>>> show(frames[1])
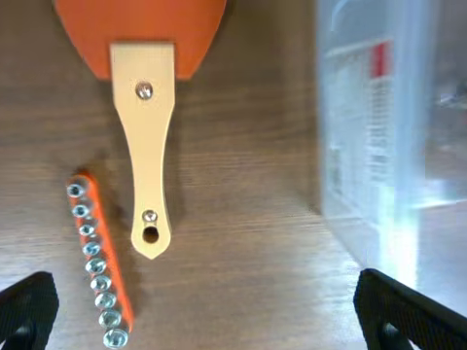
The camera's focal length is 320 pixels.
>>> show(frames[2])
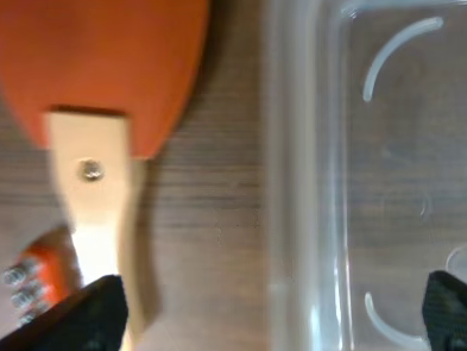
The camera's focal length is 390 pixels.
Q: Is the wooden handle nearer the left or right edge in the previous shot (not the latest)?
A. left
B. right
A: A
